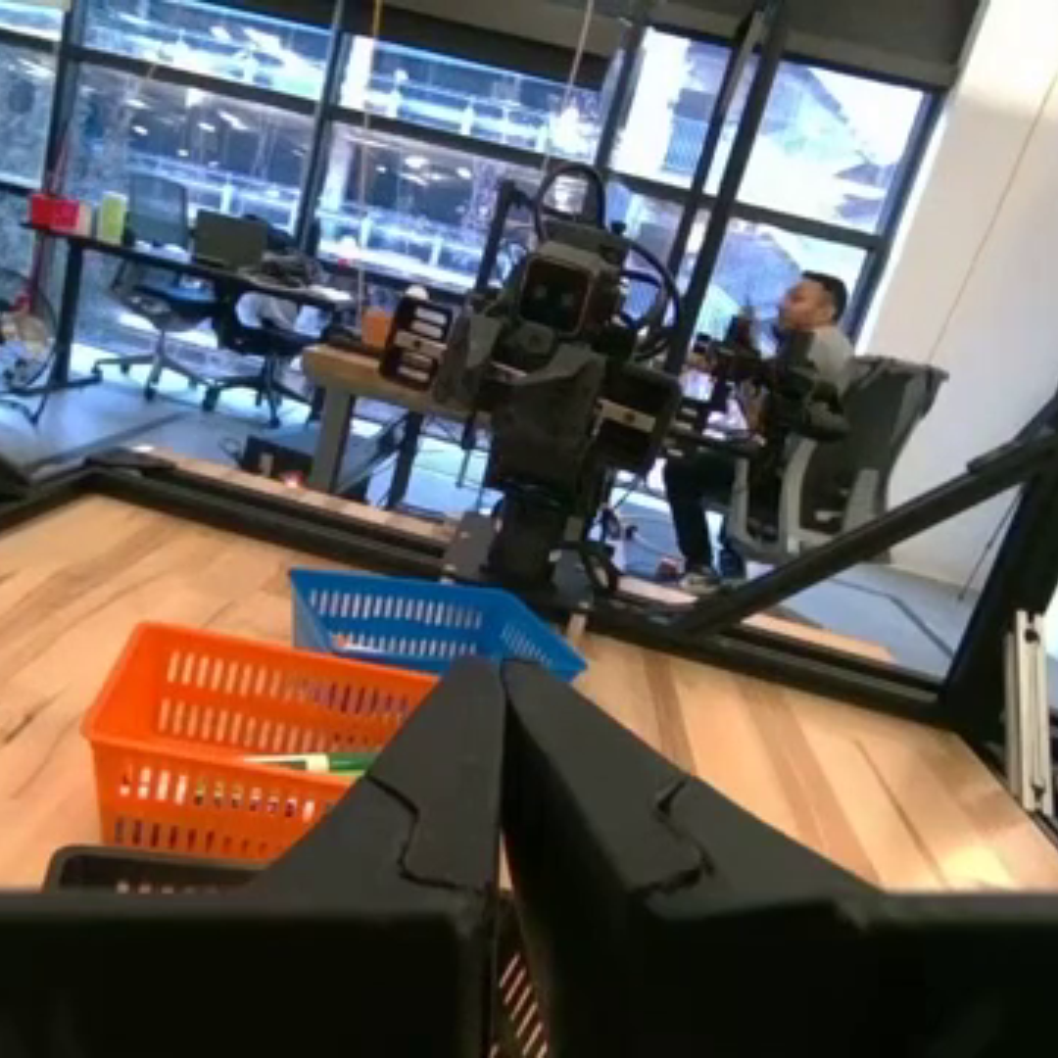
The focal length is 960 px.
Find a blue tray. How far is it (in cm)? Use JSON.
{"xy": [398, 621], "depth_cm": 60.0}
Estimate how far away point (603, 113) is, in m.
3.700
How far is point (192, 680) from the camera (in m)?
0.457
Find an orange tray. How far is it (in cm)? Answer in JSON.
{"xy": [210, 700], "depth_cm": 45.9}
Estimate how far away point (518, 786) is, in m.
0.088
